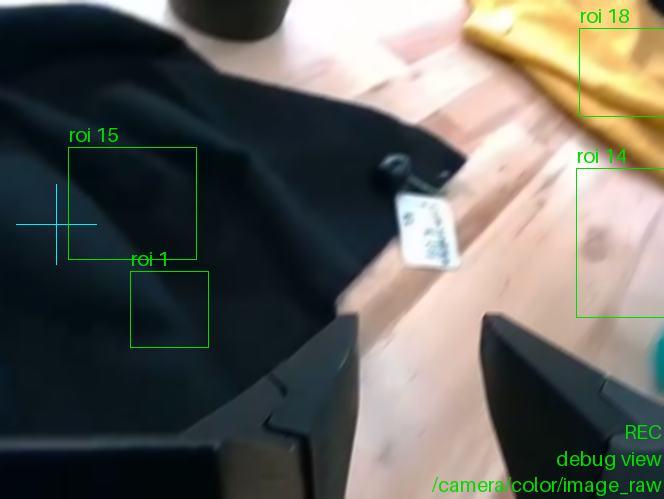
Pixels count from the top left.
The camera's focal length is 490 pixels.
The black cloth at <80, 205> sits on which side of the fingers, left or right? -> left
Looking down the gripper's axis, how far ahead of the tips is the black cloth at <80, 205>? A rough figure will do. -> around 0.10 m
